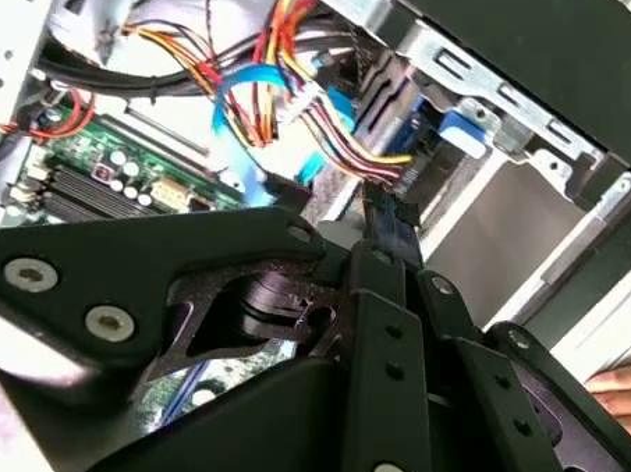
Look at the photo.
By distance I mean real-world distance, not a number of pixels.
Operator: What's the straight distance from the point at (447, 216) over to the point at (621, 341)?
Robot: about 31.1 cm
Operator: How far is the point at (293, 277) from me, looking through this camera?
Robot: about 11.0 cm
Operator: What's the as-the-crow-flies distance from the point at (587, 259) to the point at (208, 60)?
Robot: about 19.8 cm
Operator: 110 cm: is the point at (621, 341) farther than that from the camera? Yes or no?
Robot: no
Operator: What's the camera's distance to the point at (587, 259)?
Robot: about 20.2 cm
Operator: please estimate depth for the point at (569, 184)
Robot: about 20.2 cm
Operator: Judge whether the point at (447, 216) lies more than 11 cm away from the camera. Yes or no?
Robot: yes
